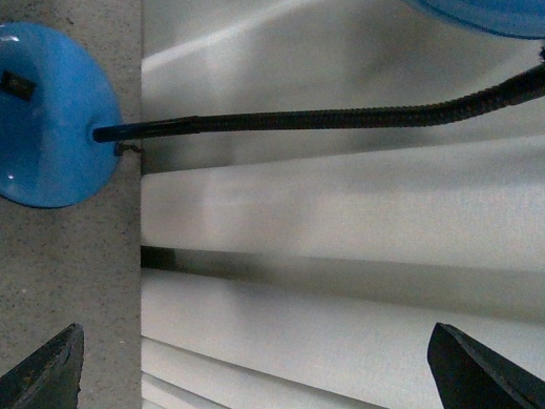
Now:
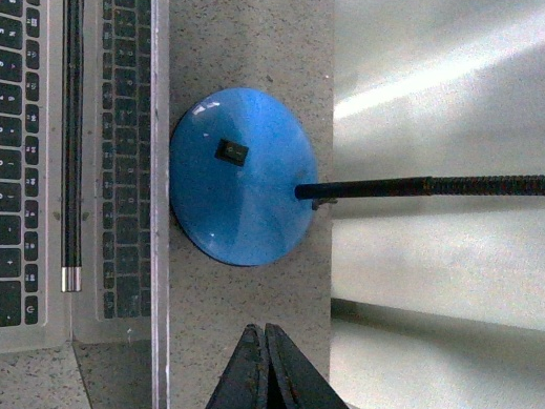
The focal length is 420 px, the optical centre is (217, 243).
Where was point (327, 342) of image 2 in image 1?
[137, 285]
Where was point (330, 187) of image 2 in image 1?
[125, 130]
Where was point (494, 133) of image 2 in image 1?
[263, 88]
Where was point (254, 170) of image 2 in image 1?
[50, 110]
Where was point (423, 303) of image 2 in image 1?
[213, 240]
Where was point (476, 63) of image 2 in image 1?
[247, 25]
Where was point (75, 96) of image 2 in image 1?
out of view
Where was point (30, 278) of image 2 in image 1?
out of view
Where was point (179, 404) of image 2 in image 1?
out of view
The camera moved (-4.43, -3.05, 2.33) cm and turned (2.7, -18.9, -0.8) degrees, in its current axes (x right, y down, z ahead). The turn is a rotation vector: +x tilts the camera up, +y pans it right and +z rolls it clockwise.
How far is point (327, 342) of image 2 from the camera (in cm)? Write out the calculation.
Match in image 1: (137, 285)
Lens distortion: small
With the camera's turn undone = (137, 285) rotated by (-2.7, 18.9, 0.8) degrees = (276, 305)
Disparity in x = 276 − 327 = -51 px
Pixels from centre = 276 − 217 = 59 px
Depth = (focal length × move right − pixels from centre × move ahead) ÷ disparity = (420 × (-4.43) − 59 × 2.33) ÷ (-51) = (-1860.6 − 137.47) ÷ (-51) = -1998.07 ÷ (-51) = 39.2 cm
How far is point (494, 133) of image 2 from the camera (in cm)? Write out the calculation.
Match in image 1: (263, 88)
Lens distortion: small
With the camera's turn undone = (263, 88) rotated by (-2.7, 18.9, 0.8) degrees = (414, 98)
Disparity in x = 414 − 494 = -80 px
Pixels from centre = 414 − 217 = 197 px
Depth = (focal length × move right − pixels from centre × move ahead) ÷ disparity = (420 × (-4.43) − 197 × 2.33) ÷ (-80) = (-1860.6 − 459.01) ÷ (-80) = -2319.61 ÷ (-80) = 29.0 cm
